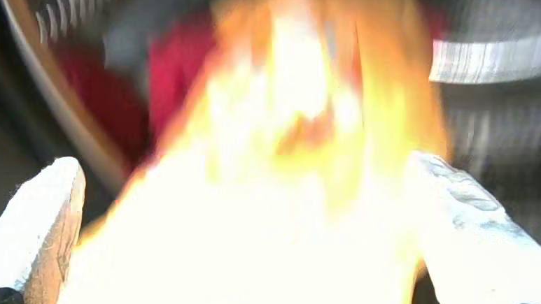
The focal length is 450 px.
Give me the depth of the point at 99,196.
10.2 inches
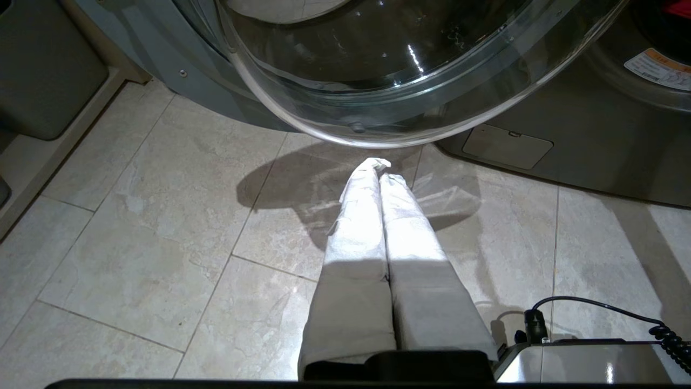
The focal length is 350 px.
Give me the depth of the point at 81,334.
26.9 inches
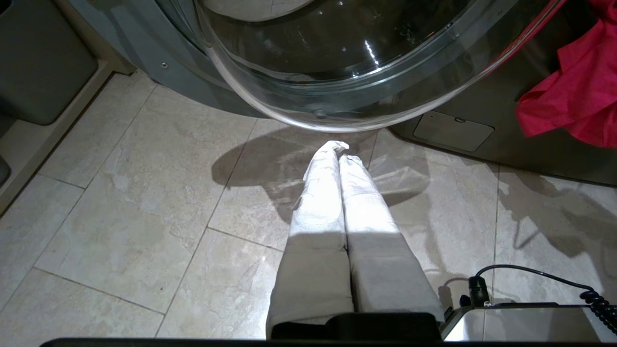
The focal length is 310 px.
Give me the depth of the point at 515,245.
30.1 inches
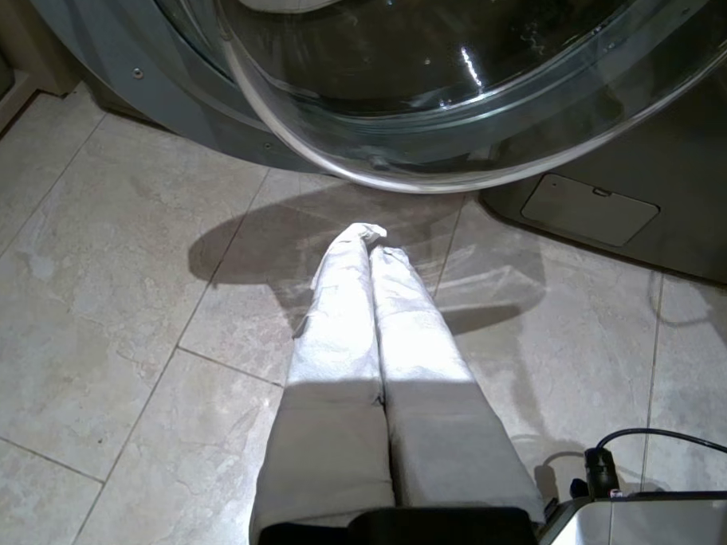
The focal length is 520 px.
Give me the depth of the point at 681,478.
29.1 inches
